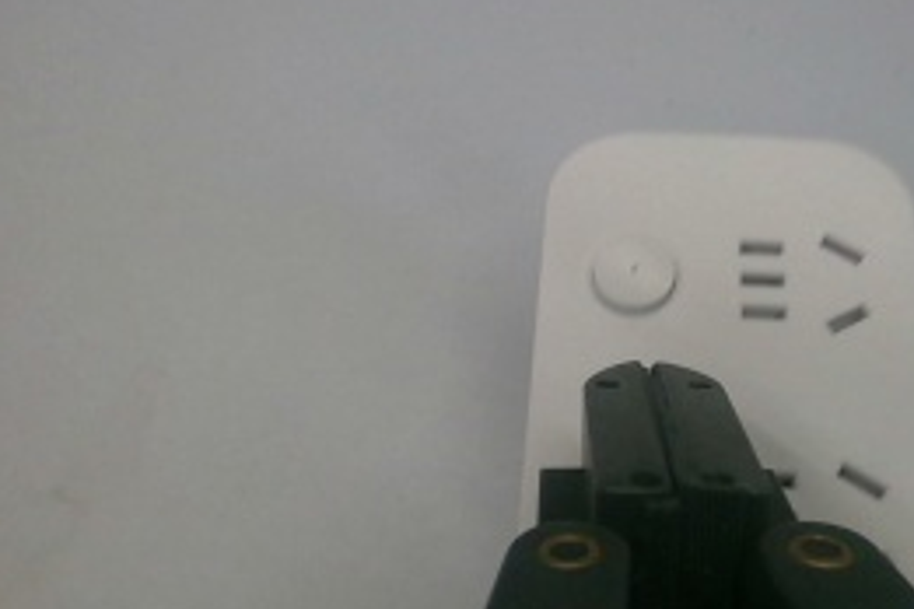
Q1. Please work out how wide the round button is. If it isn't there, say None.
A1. Somewhere near 0.5 inches.

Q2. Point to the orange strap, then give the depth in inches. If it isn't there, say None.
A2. None

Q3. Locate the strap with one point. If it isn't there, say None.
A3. None

